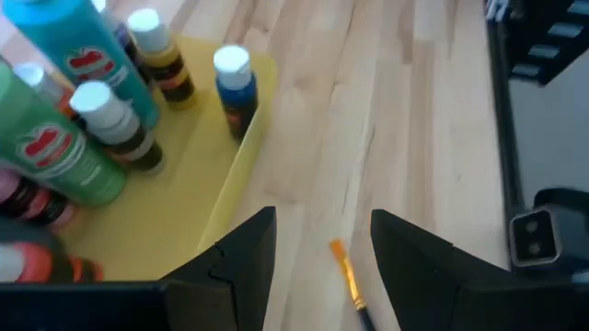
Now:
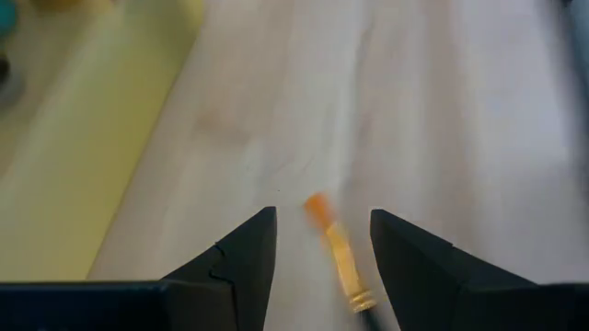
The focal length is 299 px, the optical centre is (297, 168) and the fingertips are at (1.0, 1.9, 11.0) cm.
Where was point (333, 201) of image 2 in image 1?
[347, 244]
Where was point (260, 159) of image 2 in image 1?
[304, 216]
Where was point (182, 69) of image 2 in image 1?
[258, 154]
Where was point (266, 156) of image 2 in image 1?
[307, 215]
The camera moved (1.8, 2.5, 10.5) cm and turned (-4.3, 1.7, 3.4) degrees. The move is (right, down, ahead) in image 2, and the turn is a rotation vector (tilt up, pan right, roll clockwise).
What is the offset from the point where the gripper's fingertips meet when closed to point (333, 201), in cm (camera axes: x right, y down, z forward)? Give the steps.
In image 1: (347, 244)
Lens distortion: small
Without the rotation = (347, 244) rotated by (4.3, -1.7, -3.4) degrees = (341, 217)
Shift in y = 217 - 201 = 16 px
Pixels from centre = 217 - 168 = 49 px
Depth = (focal length * move down - pixels from centre * move ahead) / shift = (299 * 2.5 - 49 * 10.5) / 16 = (747.5 - 514.5) / 16 = 233 / 16 = 14.6 cm
Right of the camera = (x - centre x) * depth / focal length = (333 - 297) * 14.6 / 299 = 1.8 cm
Down from the camera = (y - centre y) * depth / focal length = (201 - 168) * 14.6 / 299 = 1.6 cm
Offset = (right, down, depth) - fingertips = (1.8, 1.6, 14.6) - (1.0, 1.9, 11.0) = (0.8, -0.3, 3.6) cm
Between the fingers? no
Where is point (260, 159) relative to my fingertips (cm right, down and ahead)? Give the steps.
In image 1: (304, 216)
Lens distortion: small
Without the rotation = (304, 216) rotated by (4.3, -1.7, -3.4) degrees = (297, 193)
Shift in x = 297 - 260 = 37 px
Pixels from centre = 297 - 297 = 0 px
Depth = (focal length * move right - pixels from centre * move ahead) / shift = (299 * 1.8 - 0 * 10.5) / 37 = (538.2 - 0) / 37 = 538.2 / 37 = 14.5 cm
Right of the camera = (x - centre x) * depth / focal length = (260 - 297) * 14.5 / 299 = -1.8 cm
Down from the camera = (y - centre y) * depth / focal length = (159 - 168) * 14.5 / 299 = -0.4 cm
Offset = (right, down, depth) - fingertips = (-1.8, -0.4, 14.5) - (1.0, 1.9, 11.0) = (-2.8, -2.3, 3.5) cm
Between the fingers? no
